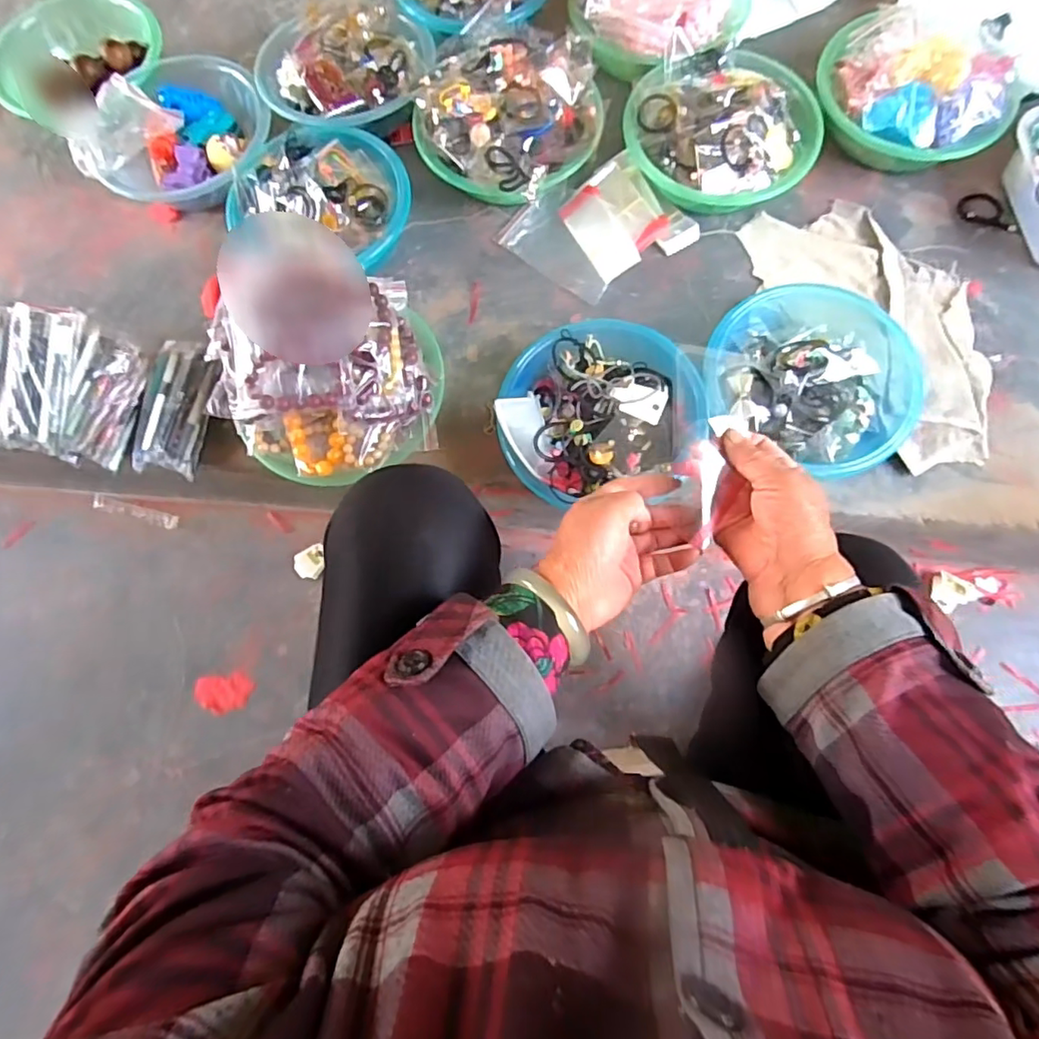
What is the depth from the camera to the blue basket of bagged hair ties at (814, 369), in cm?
68.2
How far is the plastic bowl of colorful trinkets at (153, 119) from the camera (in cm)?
79.3
